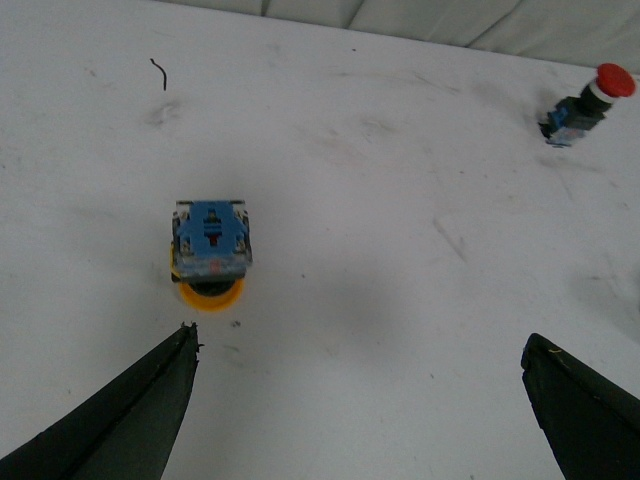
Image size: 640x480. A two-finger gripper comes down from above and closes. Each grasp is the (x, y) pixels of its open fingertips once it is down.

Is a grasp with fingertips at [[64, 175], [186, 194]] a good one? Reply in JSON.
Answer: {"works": false, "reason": "misses"}

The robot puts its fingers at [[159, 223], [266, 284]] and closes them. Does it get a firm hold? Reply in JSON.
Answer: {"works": true}

